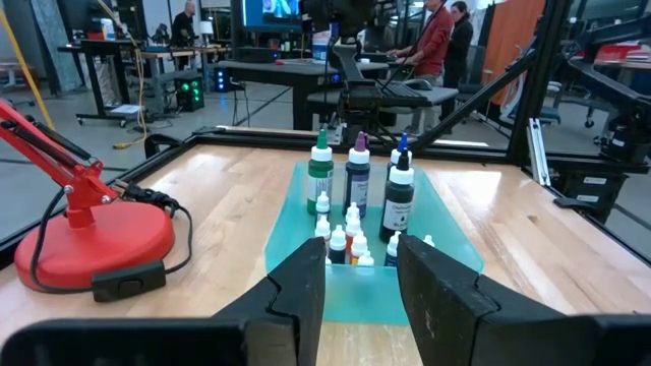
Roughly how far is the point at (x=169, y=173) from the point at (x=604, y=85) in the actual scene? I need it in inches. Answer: Approx. 36.5 inches.
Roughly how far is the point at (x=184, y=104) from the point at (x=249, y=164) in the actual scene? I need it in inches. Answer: Approx. 160.2 inches.
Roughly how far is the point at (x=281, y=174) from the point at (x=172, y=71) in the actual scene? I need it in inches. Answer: Approx. 164.6 inches.
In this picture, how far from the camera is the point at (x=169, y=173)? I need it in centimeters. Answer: Approx. 60.0 centimeters.
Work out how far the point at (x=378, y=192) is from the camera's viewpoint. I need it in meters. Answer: Approx. 0.518 meters.
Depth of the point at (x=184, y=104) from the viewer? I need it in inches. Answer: Approx. 166.3 inches.
